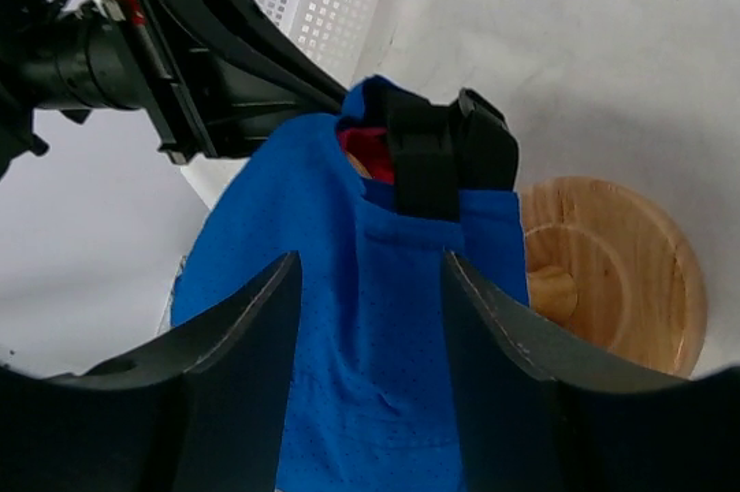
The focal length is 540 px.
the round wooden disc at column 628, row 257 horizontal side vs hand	right
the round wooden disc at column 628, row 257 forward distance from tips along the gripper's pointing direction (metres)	0.087
